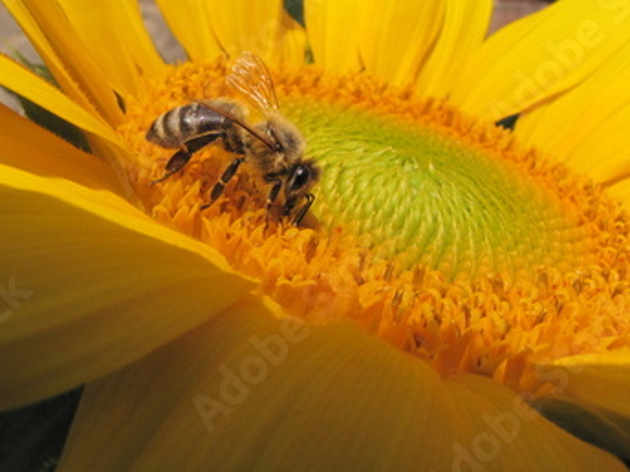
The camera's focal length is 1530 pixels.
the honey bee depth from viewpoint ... 0.12m
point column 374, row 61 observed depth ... 0.14m
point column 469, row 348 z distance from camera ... 0.10m
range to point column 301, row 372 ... 0.09m
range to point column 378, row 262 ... 0.11m
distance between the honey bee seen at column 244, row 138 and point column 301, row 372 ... 0.04m
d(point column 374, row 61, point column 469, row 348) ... 0.04m
